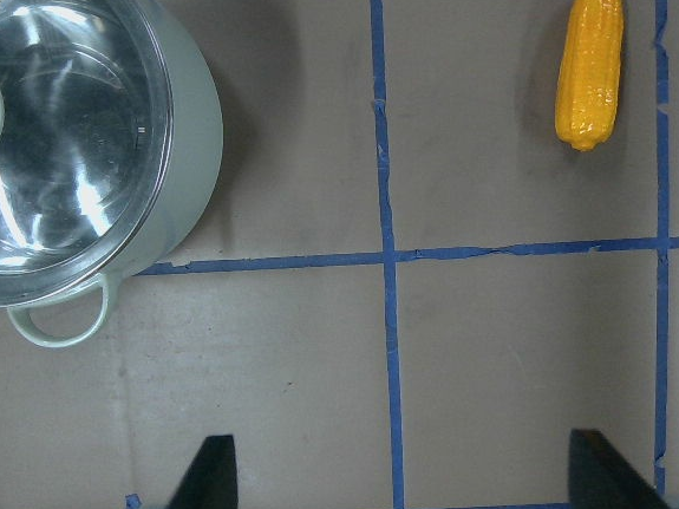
How far must you still advance to be level with the corn? Answer in a sentence.
In the gripper's forward direction, the gap from the tips to the corn measures 27.5 centimetres.
Relative to where the hand is now, is the corn left or right? Answer in a sentence.
To bring the tool in line with the corn, nudge it right.
Self-check: in my camera frame, up or down to aim at the corn? Answer in a sentence.
In this camera frame, the fingers aim at the corn once they move up.
